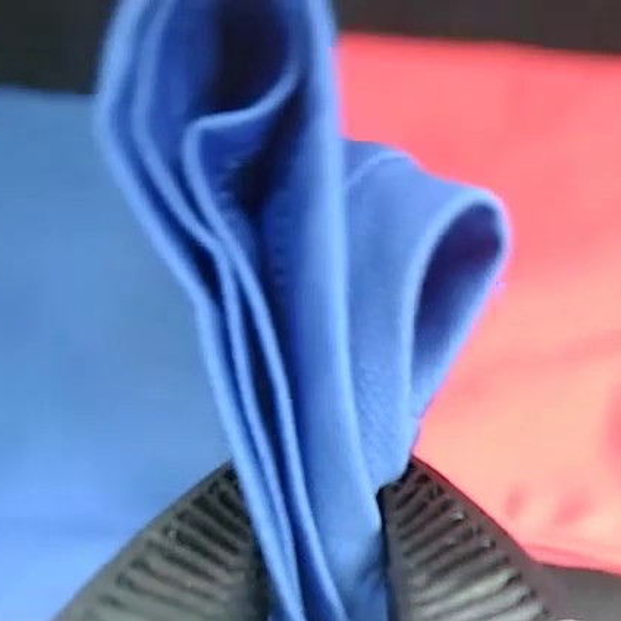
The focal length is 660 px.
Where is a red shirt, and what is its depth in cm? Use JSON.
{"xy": [605, 325], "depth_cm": 21.3}
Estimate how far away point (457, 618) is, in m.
0.084
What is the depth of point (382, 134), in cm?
21.3
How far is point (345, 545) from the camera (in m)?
0.105
